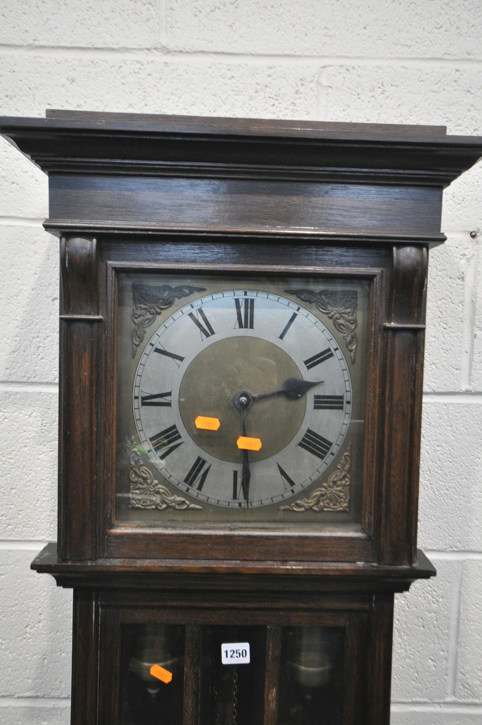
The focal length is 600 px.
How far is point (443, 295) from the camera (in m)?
0.869
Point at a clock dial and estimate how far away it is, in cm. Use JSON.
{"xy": [232, 376], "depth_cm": 69.6}
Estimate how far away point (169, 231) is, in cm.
66.5
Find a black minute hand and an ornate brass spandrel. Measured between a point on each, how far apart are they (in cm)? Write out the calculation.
Black minute hand: pixel (245, 463), depth ≈ 69.8 cm
Ornate brass spandrel: pixel (328, 491), depth ≈ 70.5 cm
Difference in the image plane ≈ 10.3 cm
Depth difference = 70.5 − 69.8 = 0.7 cm
Straight-line distance = √(difference in the image plane² + depth difference²) = √(10.3² + 0.7²) = 10.3 cm
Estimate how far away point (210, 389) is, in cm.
69.5
